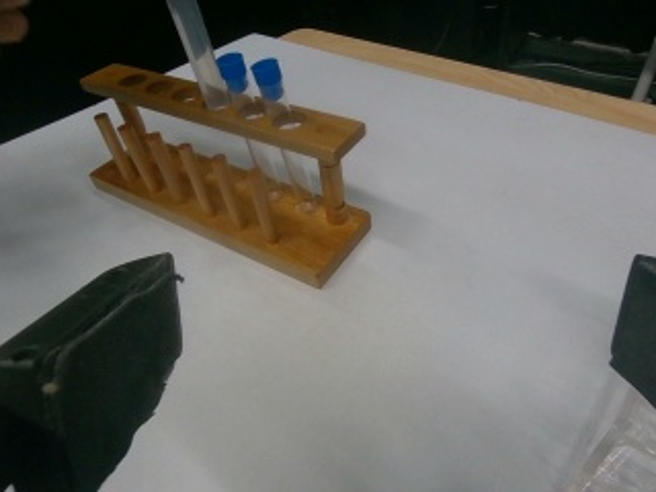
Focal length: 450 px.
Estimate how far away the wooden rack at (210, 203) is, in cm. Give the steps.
Physical size ≈ 20.6 cm
Edges: (106, 146), (361, 210)
Apparent size = √((361 - 106)² + (210 - 146)²) = 263 px
Depth = focal length · physical size / apparent size = 450 · 20.6 / 263 = 35.2 cm
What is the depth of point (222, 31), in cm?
117.0
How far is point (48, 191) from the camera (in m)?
0.391
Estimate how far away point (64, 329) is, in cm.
6.0
